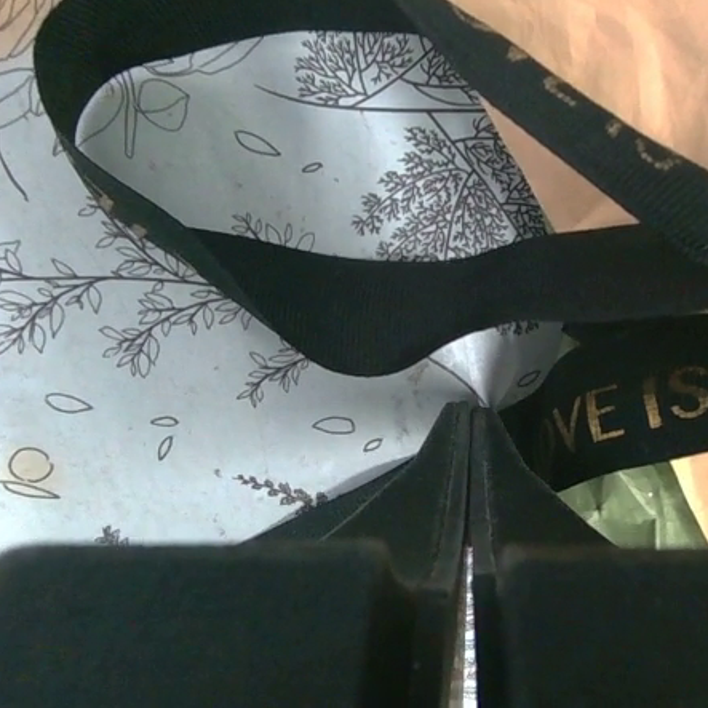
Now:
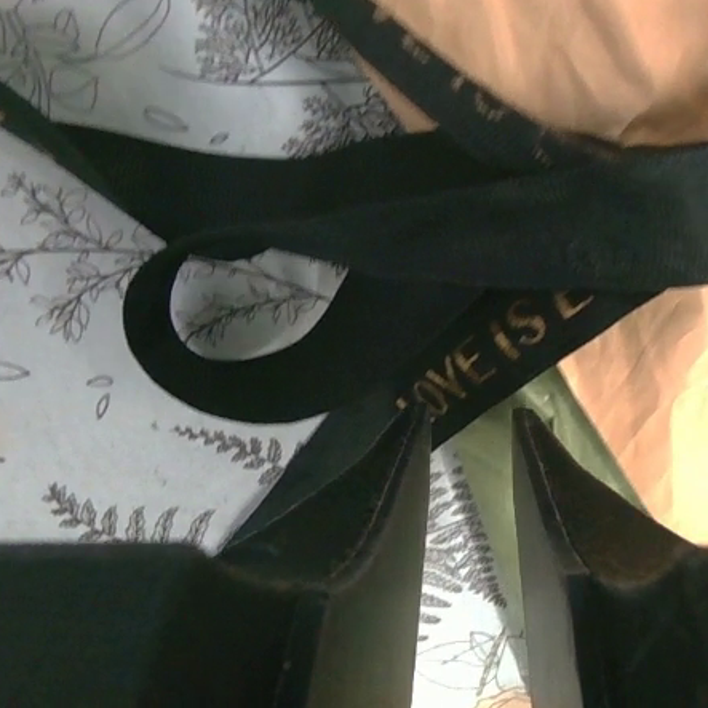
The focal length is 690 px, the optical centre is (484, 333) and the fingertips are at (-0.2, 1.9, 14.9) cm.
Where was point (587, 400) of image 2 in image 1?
[699, 503]
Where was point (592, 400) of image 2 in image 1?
[705, 504]
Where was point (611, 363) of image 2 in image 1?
out of view
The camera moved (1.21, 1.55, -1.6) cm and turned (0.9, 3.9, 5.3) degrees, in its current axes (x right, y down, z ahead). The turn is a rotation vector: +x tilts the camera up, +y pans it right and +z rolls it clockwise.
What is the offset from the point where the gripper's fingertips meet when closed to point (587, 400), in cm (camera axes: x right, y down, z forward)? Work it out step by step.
In image 1: (699, 503)
Lens distortion: small
Corrected for the turn = (699, 503) rotated by (-0.9, -3.9, -5.3) degrees = (664, 493)
Disparity in y = 493 - 400 = 93 px
Pixels from centre = 493 - 333 = 160 px
Depth = (focal length × move down - pixels from centre × move ahead) / disparity = (690 × 1.55 - 160 × (-1.6)) / 93 = (1069.5 - (-256)) / 93 = 1325.5 / 93 = 14.3 cm
Right of the camera = (x - centre x) × depth / focal length = (587 - 484) × 14.3 / 690 = 2.1 cm
Down from the camera = (y - centre y) × depth / focal length = (400 - 333) × 14.3 / 690 = 1.4 cm
From the fingertips = (right, down, depth) - fingertips = (2.1, 1.4, 14.3) - (-0.2, 1.9, 14.9) = (2.3, -0.5, -0.6) cm
Between the fingers? maybe
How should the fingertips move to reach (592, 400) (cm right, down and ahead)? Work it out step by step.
In image 1: (705, 504)
Lens distortion: small
Corrected for the turn = (705, 504) rotated by (-0.9, -3.9, -5.3) degrees = (670, 493)
Disparity in y = 493 - 400 = 93 px
Pixels from centre = 493 - 333 = 160 px
Depth = (focal length × move down - pixels from centre × move ahead) / disparity = (690 × 1.55 - 160 × (-1.6)) / 93 = (1069.5 - (-256)) / 93 = 1325.5 / 93 = 14.3 cm
Right of the camera = (x - centre x) × depth / focal length = (592 - 484) × 14.3 / 690 = 2.2 cm
Down from the camera = (y - centre y) × depth / focal length = (400 - 333) × 14.3 / 690 = 1.4 cm
From the fingertips = (right, down, depth) - fingertips = (2.2, 1.4, 14.3) - (-0.2, 1.9, 14.9) = (2.4, -0.5, -0.6) cm
Between the fingers? maybe
